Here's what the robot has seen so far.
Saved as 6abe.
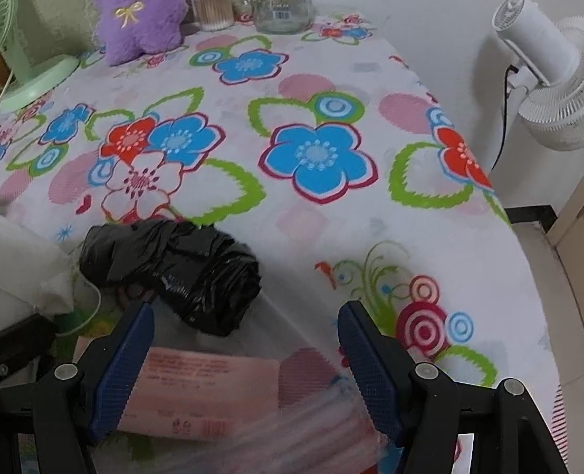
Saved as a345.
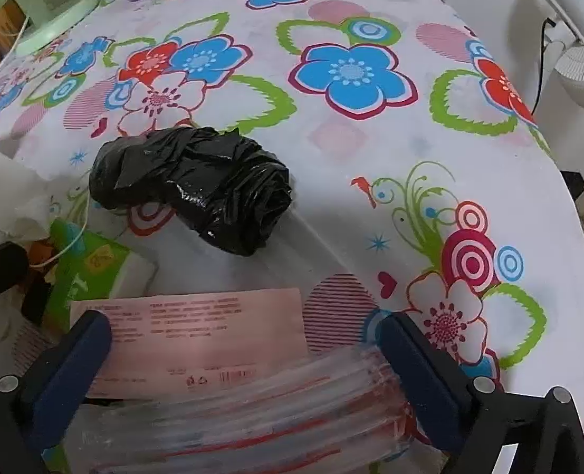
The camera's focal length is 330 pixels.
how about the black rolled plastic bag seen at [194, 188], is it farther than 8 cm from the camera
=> yes
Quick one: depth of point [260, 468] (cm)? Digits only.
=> 9.4
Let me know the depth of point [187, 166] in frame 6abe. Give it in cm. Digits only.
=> 22.4
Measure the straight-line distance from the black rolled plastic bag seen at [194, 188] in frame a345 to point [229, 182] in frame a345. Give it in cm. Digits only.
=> 1.3
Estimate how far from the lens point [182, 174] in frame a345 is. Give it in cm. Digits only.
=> 11.8
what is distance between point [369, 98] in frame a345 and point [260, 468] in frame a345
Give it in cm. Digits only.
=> 19.1
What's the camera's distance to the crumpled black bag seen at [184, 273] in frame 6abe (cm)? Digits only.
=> 13.9
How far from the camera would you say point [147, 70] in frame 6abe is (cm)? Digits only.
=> 34.3
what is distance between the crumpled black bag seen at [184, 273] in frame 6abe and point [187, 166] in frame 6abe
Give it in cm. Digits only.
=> 11.3
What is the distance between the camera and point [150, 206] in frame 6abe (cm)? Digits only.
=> 20.1
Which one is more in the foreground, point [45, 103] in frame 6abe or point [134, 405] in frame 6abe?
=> point [134, 405] in frame 6abe
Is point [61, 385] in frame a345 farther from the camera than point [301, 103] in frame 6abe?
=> no
